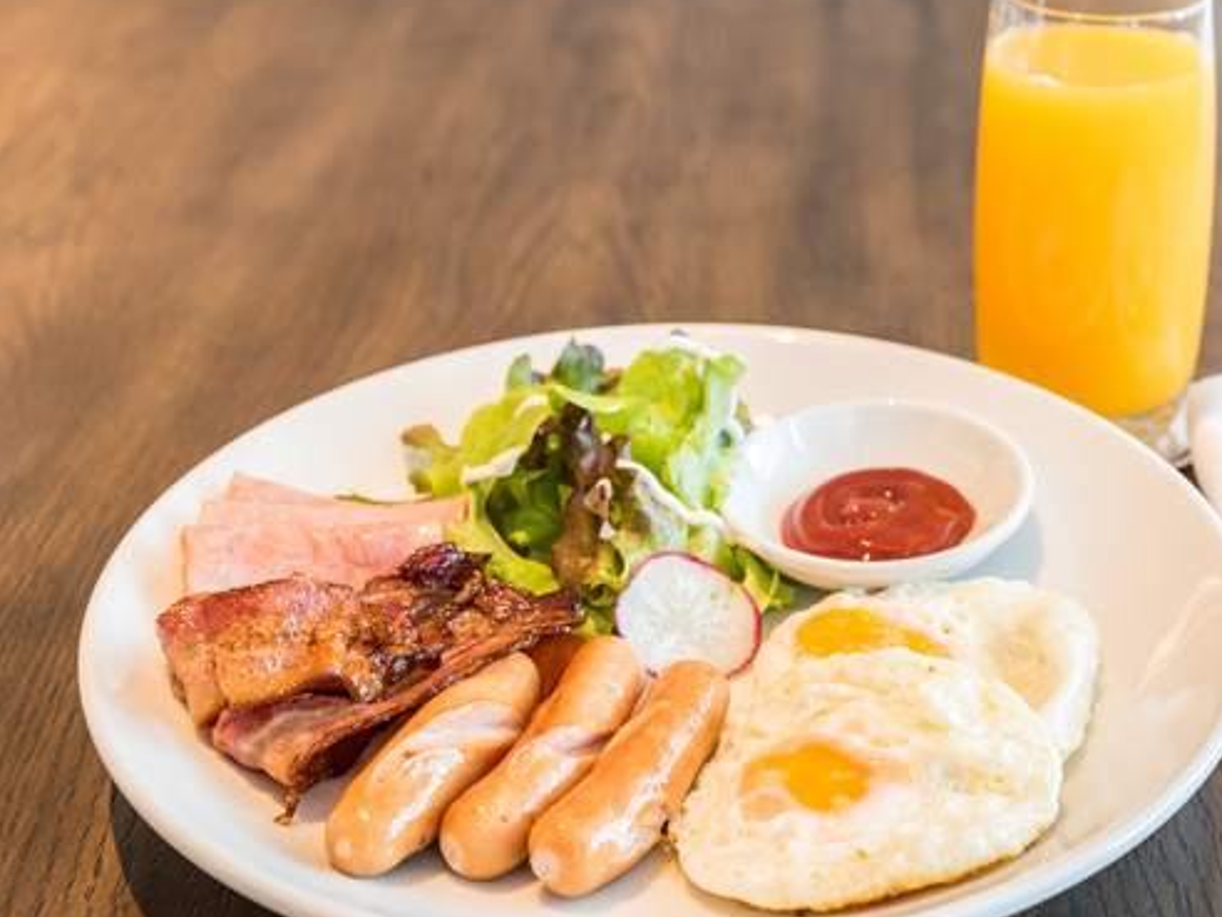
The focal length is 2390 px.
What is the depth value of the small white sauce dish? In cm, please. Around 63.1 centimeters
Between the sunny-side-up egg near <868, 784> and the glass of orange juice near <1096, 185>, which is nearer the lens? The sunny-side-up egg
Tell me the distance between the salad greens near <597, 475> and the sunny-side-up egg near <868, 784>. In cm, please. Around 13.4 centimeters
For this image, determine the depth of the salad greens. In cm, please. Around 59.6 centimeters
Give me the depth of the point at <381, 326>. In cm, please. Around 72.7 centimeters
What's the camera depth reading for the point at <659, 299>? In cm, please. Around 73.9 centimeters
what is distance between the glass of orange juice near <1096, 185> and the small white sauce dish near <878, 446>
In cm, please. Around 9.3 centimeters
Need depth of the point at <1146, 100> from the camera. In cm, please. Around 63.8 centimeters
